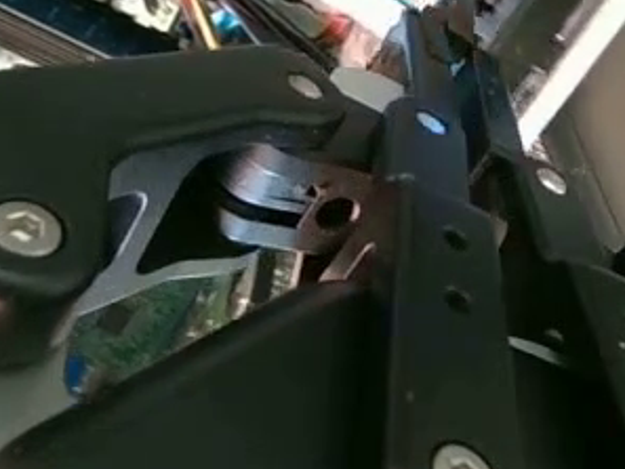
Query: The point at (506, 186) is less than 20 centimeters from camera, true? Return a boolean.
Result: true
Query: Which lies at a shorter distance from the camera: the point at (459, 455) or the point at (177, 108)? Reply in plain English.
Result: The point at (459, 455), it seems.
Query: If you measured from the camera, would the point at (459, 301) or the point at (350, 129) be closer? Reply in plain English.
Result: Looks like the point at (459, 301).
